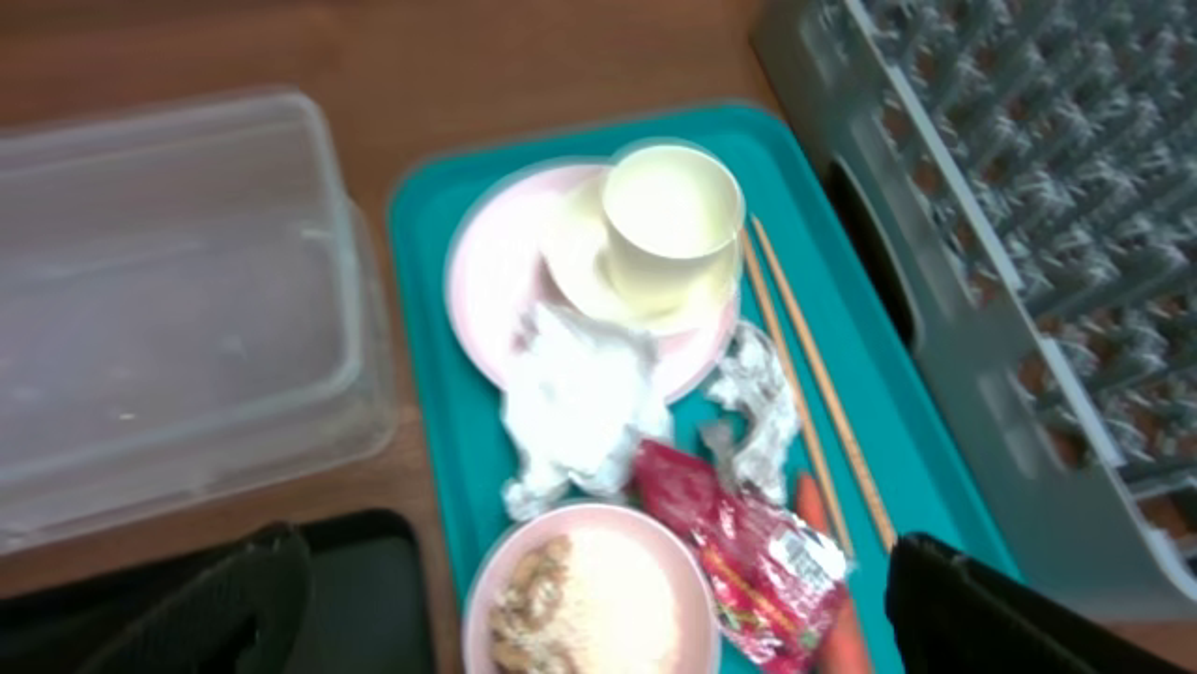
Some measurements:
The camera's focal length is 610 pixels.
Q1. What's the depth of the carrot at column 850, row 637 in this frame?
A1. The carrot at column 850, row 637 sits about 310mm away.

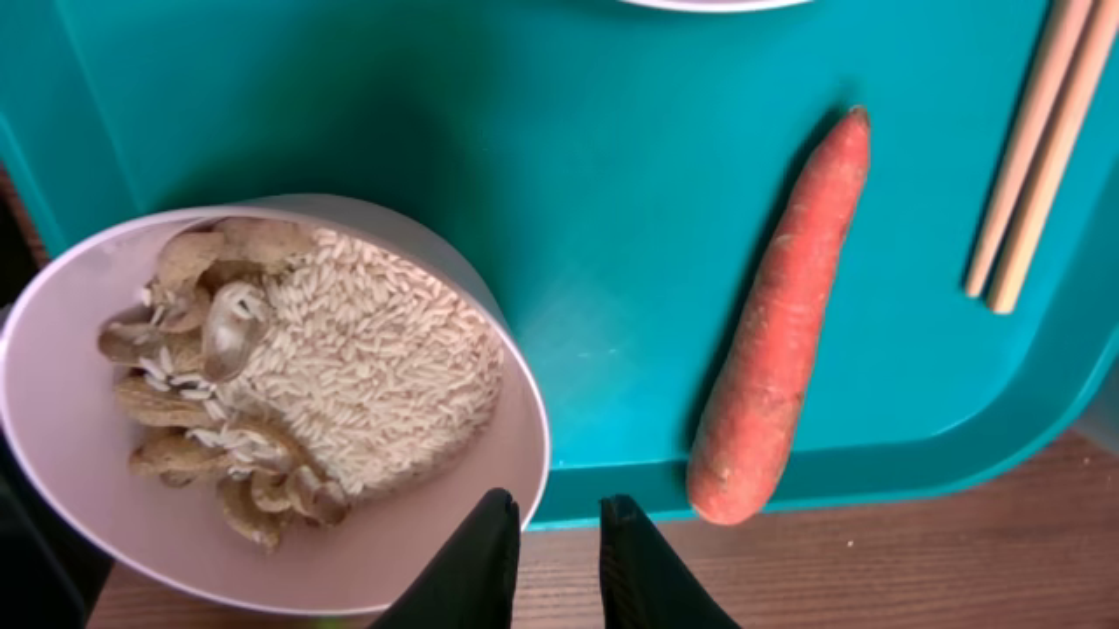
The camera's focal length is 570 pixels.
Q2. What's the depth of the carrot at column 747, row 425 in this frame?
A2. The carrot at column 747, row 425 sits about 167mm away.

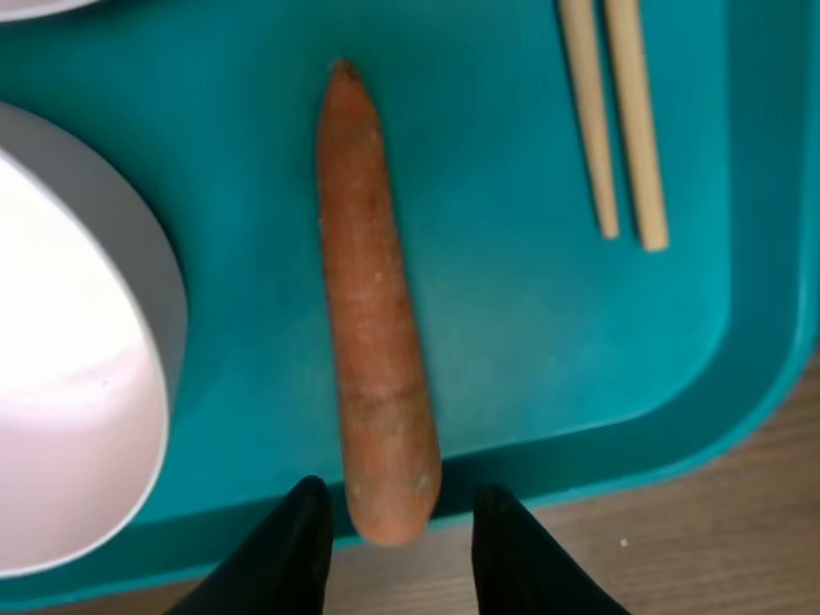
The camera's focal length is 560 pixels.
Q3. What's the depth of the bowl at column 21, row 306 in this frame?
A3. The bowl at column 21, row 306 sits about 154mm away.

